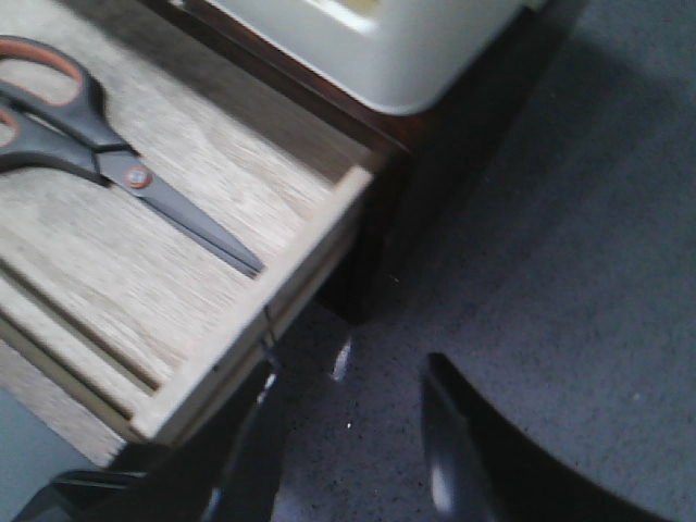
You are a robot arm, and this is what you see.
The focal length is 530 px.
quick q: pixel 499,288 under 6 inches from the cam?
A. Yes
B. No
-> B
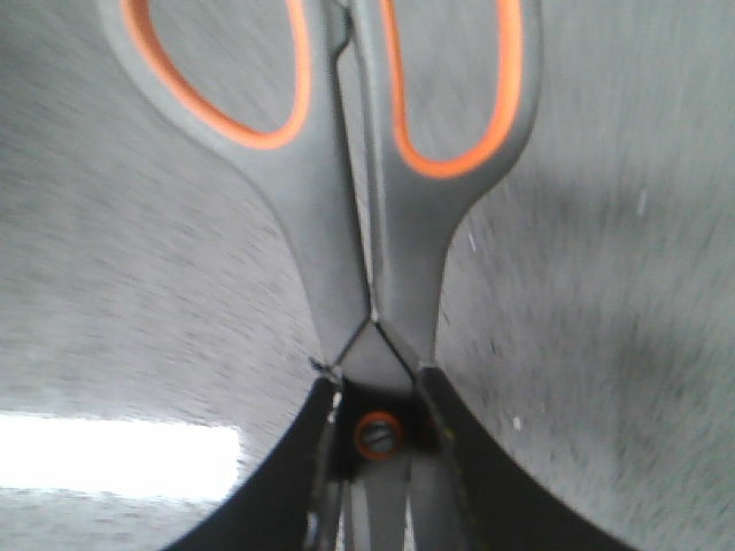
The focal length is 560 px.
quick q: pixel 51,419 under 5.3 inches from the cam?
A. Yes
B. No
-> B
